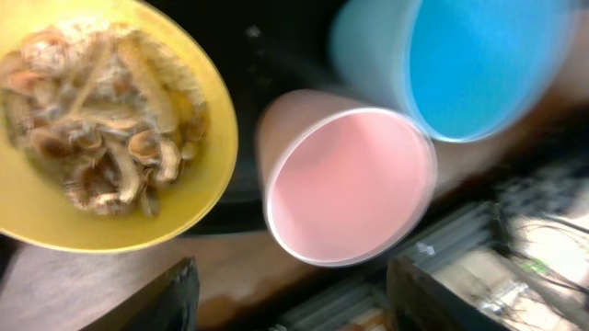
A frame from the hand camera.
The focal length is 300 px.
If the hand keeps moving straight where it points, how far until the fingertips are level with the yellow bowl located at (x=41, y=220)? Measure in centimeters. 5.1 centimeters
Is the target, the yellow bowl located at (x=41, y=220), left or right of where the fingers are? left
